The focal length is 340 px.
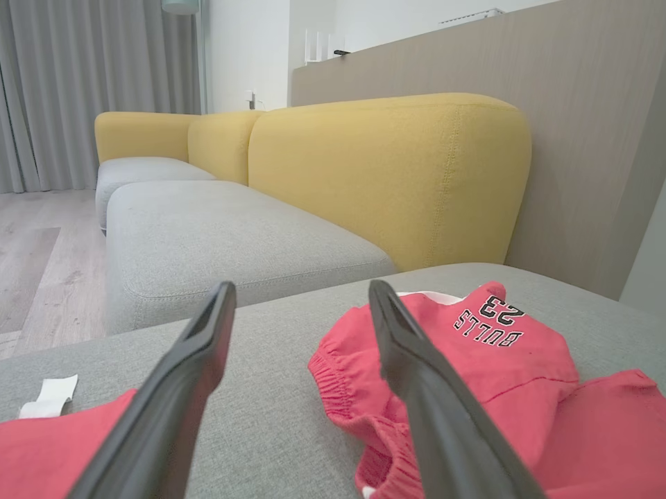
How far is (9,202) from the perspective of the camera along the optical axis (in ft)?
7.446

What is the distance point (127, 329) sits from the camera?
1.595ft

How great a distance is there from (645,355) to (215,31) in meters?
3.211

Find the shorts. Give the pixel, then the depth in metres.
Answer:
(501, 375), 0.236 metres

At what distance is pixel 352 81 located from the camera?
54.80 inches

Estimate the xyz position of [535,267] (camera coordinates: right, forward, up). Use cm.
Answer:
(50.7, 89.0, -4.6)

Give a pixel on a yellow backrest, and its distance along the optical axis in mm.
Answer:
[390,174], 817 mm

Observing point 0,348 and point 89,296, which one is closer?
point 0,348

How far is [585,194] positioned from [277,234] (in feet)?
2.245

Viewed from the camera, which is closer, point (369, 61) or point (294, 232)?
point (294, 232)

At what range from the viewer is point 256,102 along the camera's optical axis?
2151 millimetres

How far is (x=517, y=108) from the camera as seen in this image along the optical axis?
2.650ft

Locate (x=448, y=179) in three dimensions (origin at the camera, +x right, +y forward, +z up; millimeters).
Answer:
(234, 721, 143)

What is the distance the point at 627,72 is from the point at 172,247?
0.953 m

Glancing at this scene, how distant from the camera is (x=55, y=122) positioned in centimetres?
264.9

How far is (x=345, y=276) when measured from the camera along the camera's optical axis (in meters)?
0.675

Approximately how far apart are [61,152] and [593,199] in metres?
3.592

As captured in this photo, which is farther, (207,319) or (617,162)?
(617,162)

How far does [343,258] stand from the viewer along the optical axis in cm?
69.4
